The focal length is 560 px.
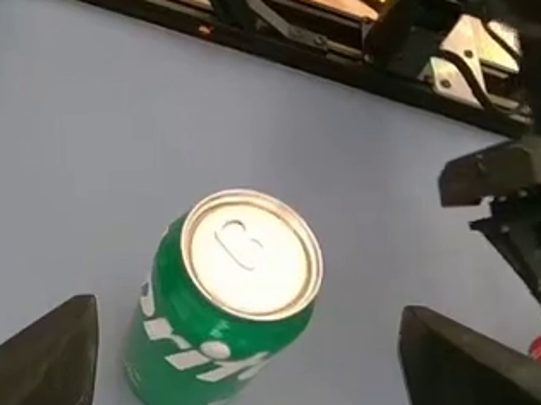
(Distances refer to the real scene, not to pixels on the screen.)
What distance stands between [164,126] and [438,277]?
21.8cm

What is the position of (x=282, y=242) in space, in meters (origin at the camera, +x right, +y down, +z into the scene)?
(0.004, 0.016, 0.214)

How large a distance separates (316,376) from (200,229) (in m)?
0.156

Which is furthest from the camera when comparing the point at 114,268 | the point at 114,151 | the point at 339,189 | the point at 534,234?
the point at 339,189

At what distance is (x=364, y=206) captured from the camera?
410 millimetres

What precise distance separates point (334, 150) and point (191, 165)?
0.117 m

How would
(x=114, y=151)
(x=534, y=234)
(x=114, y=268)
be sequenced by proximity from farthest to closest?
(x=114, y=151) > (x=114, y=268) > (x=534, y=234)

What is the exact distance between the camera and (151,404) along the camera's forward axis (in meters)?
0.266

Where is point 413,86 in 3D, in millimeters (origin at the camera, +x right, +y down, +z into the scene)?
(116, -95, 482)

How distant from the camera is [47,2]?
413mm

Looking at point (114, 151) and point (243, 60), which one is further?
point (243, 60)

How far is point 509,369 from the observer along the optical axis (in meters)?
0.079

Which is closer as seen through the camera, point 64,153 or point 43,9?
point 64,153

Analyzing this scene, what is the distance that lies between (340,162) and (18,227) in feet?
0.775

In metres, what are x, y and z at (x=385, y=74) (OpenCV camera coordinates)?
(0.092, -0.105, 0.477)

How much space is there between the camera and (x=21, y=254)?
0.295 meters

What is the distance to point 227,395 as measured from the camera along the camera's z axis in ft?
0.802

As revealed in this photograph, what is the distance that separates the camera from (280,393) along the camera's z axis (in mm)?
306

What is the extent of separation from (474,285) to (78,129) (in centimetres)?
29.4

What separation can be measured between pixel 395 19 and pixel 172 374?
33.9cm

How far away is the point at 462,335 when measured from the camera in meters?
0.091

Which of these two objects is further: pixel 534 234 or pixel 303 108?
pixel 303 108

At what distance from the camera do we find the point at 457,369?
87 mm
